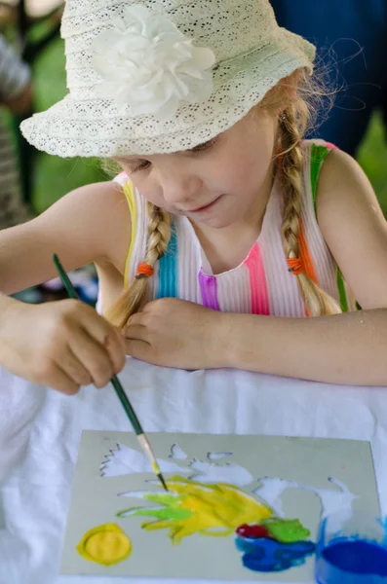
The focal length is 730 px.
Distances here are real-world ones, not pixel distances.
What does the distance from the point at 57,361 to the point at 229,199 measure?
0.30 meters

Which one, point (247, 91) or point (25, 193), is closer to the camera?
point (247, 91)

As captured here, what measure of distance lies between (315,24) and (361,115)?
207mm

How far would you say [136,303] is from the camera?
3.26 feet

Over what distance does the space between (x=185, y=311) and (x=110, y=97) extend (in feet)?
0.85

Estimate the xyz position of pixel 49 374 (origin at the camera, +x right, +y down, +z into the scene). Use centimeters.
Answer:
(-14, 8, 69)

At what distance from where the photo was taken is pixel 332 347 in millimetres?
812

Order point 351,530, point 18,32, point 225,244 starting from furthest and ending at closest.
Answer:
point 18,32
point 225,244
point 351,530

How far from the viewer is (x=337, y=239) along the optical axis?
1002 millimetres

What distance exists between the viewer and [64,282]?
700 mm

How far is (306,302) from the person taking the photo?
103 centimetres

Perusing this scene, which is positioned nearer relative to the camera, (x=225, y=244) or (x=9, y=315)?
(x=9, y=315)

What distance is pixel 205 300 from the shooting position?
1037mm

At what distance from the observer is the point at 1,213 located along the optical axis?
178 centimetres

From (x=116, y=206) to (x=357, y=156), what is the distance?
2.42 ft

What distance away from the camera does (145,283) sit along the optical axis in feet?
3.32

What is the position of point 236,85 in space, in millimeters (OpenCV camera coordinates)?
(45, -218, 769)

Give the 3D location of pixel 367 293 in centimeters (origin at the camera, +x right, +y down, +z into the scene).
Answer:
(23, 0, 97)

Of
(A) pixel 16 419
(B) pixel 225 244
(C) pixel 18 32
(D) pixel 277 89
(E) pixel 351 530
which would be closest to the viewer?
(E) pixel 351 530

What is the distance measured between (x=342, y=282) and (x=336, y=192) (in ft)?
0.51

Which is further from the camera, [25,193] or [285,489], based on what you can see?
[25,193]

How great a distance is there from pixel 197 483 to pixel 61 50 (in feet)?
4.37

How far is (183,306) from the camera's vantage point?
87 cm
